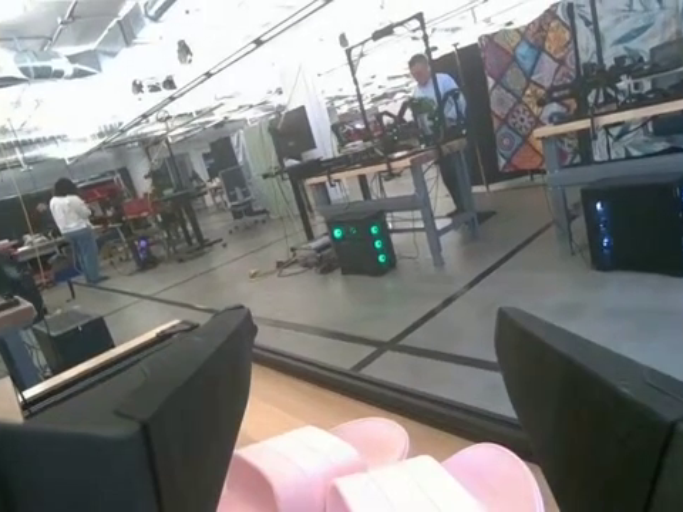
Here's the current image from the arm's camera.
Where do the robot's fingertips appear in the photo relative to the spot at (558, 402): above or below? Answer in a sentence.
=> In the photo, the robot's fingertips are above the spot at (558, 402).
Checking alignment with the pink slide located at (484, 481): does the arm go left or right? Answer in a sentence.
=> To center on the pink slide located at (484, 481), the arm must translate right.
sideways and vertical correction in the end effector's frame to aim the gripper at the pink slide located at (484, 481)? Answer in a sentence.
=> To line the gripper up with the pink slide located at (484, 481) in its own frame, it should move 3 inches right and 7 inches down.
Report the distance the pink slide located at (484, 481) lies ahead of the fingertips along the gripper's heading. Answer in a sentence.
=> The forward offset of the pink slide located at (484, 481) from the gripper's fingertips along the gripper's pointing direction is 5 inches.
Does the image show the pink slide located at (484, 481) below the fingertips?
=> Yes.
